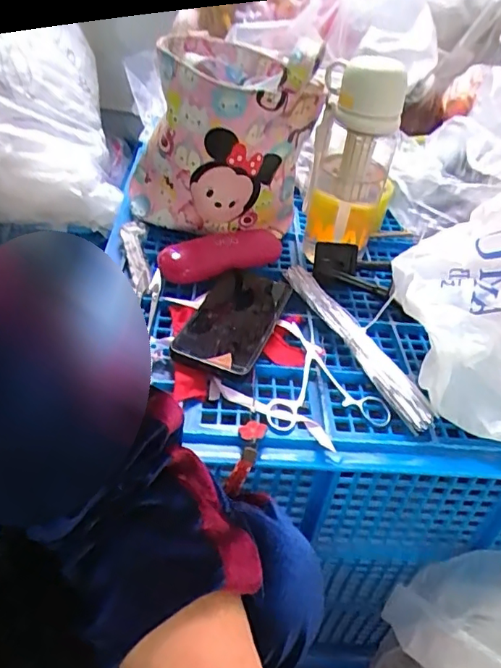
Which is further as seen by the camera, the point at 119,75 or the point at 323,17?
the point at 119,75

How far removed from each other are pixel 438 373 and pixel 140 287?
314 millimetres

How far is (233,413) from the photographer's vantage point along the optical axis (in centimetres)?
47.1

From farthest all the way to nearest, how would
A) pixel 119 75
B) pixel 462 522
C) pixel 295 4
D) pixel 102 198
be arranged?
pixel 119 75
pixel 102 198
pixel 295 4
pixel 462 522

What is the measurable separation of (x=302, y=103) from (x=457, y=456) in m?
0.387

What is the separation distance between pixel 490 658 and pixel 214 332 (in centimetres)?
45.8

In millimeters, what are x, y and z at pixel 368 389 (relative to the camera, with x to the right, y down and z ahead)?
(112, 53, 508)

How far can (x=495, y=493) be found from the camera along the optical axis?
485 mm

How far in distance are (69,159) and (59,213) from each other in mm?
102

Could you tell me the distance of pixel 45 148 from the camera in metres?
0.815

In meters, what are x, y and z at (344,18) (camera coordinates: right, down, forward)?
(0.136, -0.453, 0.768)

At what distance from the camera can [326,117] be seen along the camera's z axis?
61.3 centimetres

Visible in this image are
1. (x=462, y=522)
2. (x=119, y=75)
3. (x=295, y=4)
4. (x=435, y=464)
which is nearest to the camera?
(x=435, y=464)

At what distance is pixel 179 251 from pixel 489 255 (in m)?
0.322

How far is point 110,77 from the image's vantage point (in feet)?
3.438

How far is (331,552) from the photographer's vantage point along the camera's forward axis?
0.547 m

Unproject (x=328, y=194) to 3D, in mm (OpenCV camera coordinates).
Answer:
(95, -169, 650)

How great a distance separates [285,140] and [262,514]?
0.402 m

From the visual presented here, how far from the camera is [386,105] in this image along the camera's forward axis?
0.610 metres

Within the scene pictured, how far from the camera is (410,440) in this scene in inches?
18.18

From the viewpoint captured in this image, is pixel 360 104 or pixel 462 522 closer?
pixel 462 522

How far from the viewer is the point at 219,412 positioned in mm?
468

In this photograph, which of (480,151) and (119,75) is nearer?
(480,151)
